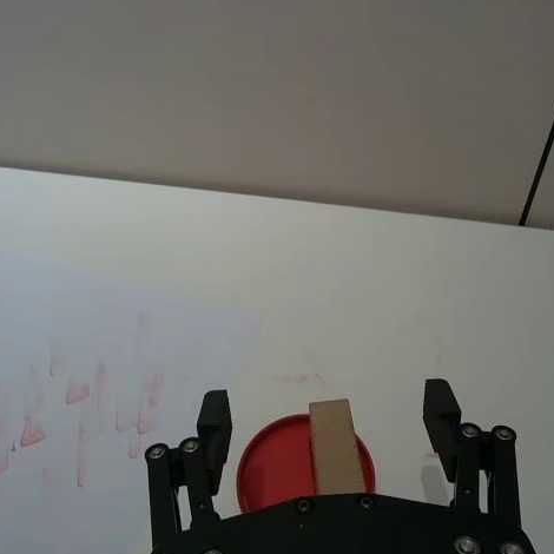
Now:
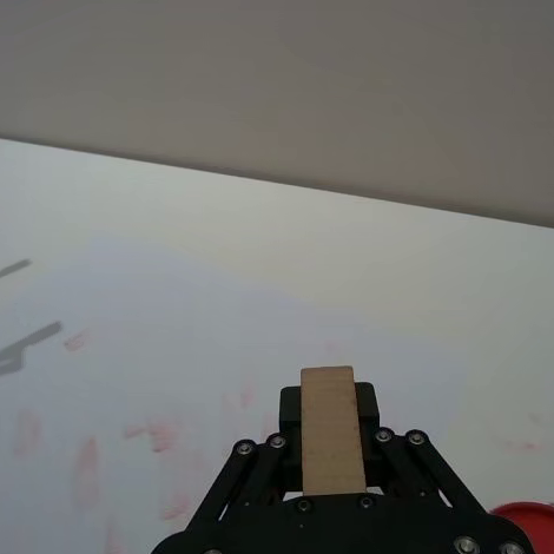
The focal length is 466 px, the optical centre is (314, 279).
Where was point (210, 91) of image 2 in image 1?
[32, 90]
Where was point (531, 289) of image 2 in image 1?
[326, 257]
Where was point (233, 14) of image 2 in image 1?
[43, 15]
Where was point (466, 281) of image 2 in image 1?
[272, 254]
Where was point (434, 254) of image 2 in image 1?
[248, 233]
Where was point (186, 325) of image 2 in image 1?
[1, 311]
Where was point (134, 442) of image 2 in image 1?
out of view
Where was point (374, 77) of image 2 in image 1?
[182, 76]
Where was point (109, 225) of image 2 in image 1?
out of view
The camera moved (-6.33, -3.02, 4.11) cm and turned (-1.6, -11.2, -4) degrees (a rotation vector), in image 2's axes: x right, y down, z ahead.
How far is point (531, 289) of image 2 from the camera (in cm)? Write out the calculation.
In image 1: (326, 257)
Lens distortion: small
Corrected for the turn = (326, 257) rotated by (1.6, 11.2, 4) degrees = (421, 247)
Shift in x = 421 − 531 = -110 px
Pixels from centre = 421 − 314 = 107 px
Depth = (focal length × move right − pixels from centre × move ahead) / shift = (466 × (-6.33) − 107 × 4.11) / (-110) = (-2949.78 − 439.77) / (-110) = -3389.55 / (-110) = 30.8 cm
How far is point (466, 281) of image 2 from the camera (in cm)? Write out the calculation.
In image 1: (272, 254)
Lens distortion: small
Corrected for the turn = (272, 254) rotated by (1.6, 11.2, 4) degrees = (366, 241)
Shift in x = 366 − 466 = -100 px
Pixels from centre = 366 − 314 = 52 px
Depth = (focal length × move right − pixels from centre × move ahead) / shift = (466 × (-6.33) − 52 × 4.11) / (-100) = (-2949.78 − 213.72) / (-100) = -3163.5 / (-100) = 31.6 cm
